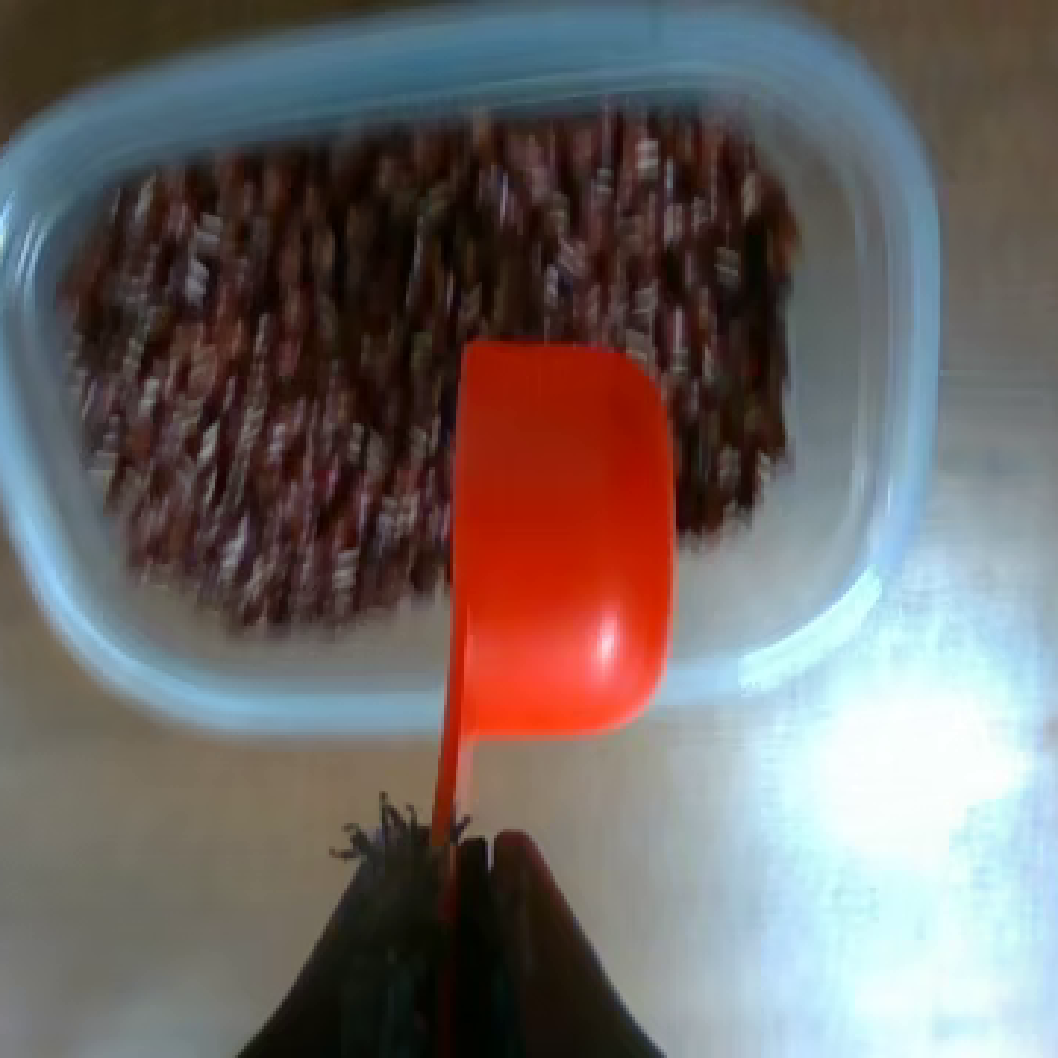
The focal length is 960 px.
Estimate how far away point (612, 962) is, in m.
0.31
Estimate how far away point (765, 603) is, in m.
0.18
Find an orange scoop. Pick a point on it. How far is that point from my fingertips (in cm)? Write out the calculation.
Where the fingertips would meet: at (468, 877), depth ≈ 9.5 cm
Orange scoop: at (559, 430), depth ≈ 12.2 cm
Ahead = object depth - fingertip depth = 12.2 - 9.5 = 2.7 cm
Right of the fingertips ≈ 1.2 cm
Down from the fingertips ≈ -4.7 cm
Total distance = √(ahead² + right² + down²) = √(2.7² + 1.2² + (-4.7)²) = 5.6 cm
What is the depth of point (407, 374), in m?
0.18
